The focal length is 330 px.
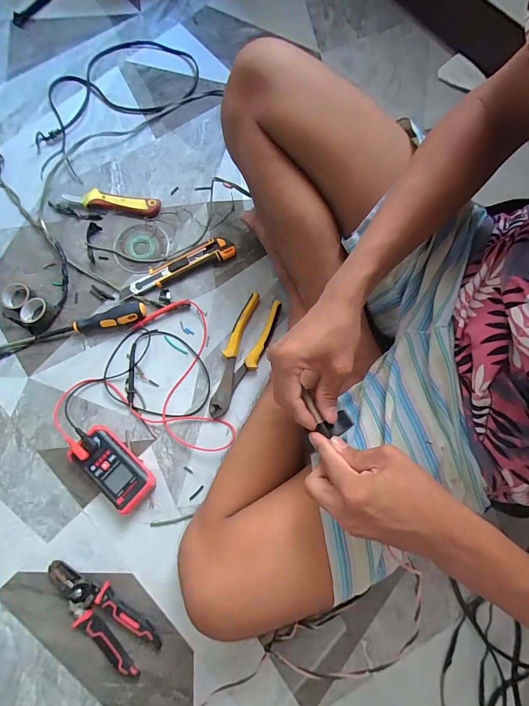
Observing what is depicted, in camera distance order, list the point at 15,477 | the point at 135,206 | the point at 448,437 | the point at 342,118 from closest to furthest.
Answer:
the point at 448,437, the point at 342,118, the point at 15,477, the point at 135,206

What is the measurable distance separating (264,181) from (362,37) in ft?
1.850

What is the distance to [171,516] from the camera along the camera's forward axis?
466mm

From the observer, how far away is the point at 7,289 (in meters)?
0.524

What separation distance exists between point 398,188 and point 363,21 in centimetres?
64.4

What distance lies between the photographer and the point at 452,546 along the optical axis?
245 mm

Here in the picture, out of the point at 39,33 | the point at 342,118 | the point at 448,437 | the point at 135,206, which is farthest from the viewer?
the point at 39,33

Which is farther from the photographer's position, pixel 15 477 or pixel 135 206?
pixel 135 206

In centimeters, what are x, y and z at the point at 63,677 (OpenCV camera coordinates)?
(-25.8, 41.6, 42.4)

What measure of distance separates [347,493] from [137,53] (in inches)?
33.01

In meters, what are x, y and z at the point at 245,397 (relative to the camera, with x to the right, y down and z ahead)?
(-0.029, 0.068, 0.504)

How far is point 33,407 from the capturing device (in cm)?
49.9

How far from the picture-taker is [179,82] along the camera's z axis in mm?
626

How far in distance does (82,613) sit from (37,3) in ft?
3.488

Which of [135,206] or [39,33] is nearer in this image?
[135,206]

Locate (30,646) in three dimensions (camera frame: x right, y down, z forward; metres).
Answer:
(-0.305, 0.382, 0.431)

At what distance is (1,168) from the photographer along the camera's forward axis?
574 mm

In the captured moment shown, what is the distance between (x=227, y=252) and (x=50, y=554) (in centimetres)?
50.5

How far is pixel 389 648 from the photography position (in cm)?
43.2

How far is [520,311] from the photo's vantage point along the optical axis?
29.7 centimetres

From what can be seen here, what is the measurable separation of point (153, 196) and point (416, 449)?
559 millimetres

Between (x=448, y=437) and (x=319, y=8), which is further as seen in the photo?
(x=319, y=8)

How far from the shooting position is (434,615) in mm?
443
